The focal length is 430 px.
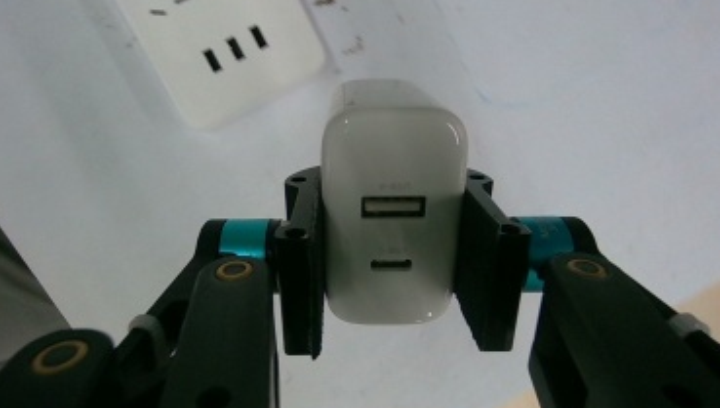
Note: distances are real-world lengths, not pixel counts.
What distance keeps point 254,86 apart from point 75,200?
0.438 ft

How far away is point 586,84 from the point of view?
299 millimetres

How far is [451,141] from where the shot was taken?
9.4 cm

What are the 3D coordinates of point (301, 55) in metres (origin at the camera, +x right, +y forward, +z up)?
(-0.033, 0.235, 0.083)

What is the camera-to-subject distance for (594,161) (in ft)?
1.013

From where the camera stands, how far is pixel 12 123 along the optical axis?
0.787 feet

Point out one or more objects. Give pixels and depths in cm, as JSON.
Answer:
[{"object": "white USB charger", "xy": [393, 217], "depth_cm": 9.9}]

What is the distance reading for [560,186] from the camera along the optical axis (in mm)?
307

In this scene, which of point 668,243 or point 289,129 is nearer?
point 289,129

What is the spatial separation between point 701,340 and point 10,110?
0.319 m

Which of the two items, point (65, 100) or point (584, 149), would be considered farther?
point (584, 149)

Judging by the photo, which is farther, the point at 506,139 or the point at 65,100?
the point at 506,139

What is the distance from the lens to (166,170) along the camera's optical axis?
0.259 metres

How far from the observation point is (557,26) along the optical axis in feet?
0.949

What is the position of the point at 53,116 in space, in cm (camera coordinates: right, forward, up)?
(-18.2, 24.3, 5.2)

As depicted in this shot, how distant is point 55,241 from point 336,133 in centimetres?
24.6

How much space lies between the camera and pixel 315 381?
29.5 centimetres

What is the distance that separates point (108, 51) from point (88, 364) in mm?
249
